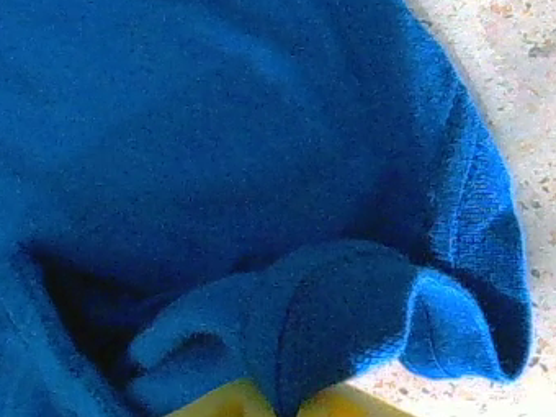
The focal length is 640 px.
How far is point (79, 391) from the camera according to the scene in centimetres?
18.8

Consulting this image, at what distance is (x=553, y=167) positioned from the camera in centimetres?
15.4

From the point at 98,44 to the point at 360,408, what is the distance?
0.139 m

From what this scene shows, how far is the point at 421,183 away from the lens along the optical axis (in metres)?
0.154

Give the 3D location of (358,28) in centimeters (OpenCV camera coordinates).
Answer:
(2.0, -4.4, 15.4)

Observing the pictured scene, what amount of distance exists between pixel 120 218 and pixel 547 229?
0.120m

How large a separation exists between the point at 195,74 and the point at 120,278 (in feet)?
0.226

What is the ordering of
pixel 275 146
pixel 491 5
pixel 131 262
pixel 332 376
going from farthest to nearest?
1. pixel 131 262
2. pixel 275 146
3. pixel 491 5
4. pixel 332 376

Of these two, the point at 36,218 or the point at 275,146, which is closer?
the point at 275,146

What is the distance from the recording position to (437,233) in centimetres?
15.3

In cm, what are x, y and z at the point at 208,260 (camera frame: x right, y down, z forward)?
(-2.0, 1.5, 18.7)

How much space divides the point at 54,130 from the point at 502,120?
0.427 feet

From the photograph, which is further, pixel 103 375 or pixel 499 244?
pixel 103 375

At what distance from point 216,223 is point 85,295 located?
0.173 feet

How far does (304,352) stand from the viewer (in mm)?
91

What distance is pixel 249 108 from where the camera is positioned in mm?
172

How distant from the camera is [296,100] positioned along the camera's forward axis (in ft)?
0.548

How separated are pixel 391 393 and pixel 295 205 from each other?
0.200 ft

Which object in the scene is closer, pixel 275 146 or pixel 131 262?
pixel 275 146

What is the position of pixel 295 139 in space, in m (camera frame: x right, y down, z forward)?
(0.005, -0.018, 0.170)

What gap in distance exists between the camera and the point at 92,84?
187 millimetres

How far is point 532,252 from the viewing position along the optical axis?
161mm

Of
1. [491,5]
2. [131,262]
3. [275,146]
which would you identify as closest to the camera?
[491,5]
